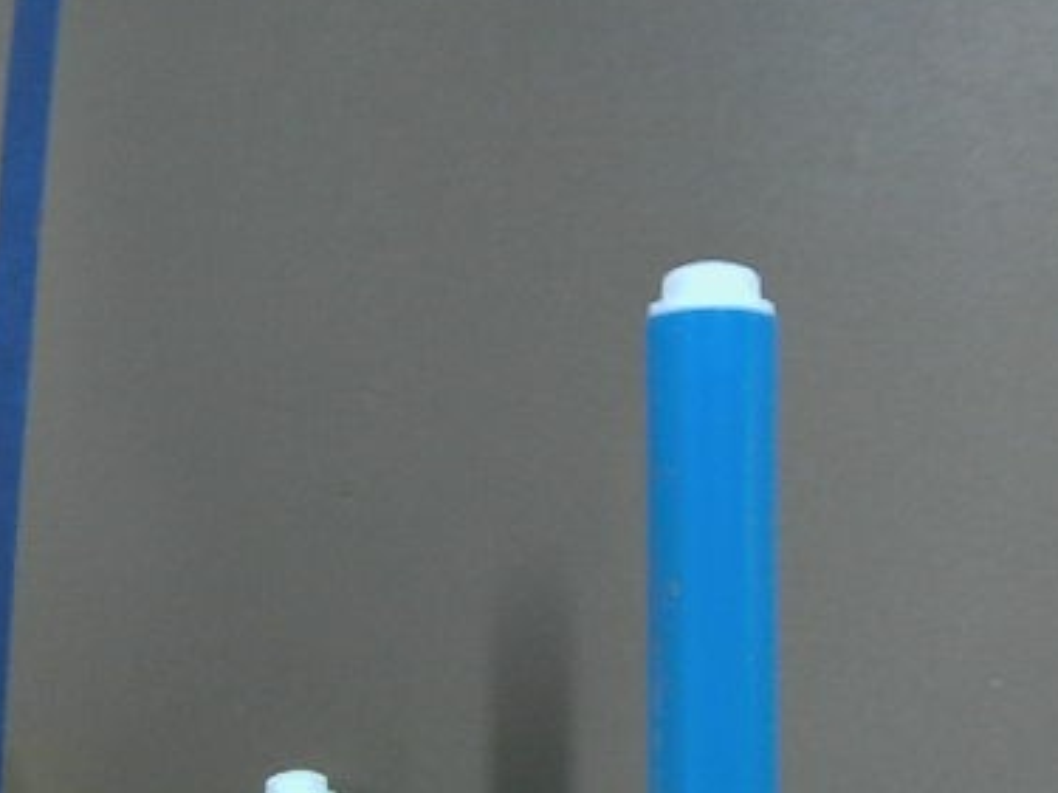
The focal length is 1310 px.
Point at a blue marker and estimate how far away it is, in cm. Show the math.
Location: (709, 334)
Endpoints: (650, 687), (774, 687)
Size in pixels = 774 - 650 = 124 px
Real size: about 1.5 cm
Depth = focal length * real size / size in pixels = 1310 * 1.5 / 124 = 15.8 cm
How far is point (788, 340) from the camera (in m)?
0.263
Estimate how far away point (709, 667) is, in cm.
15.4
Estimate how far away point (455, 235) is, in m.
0.270
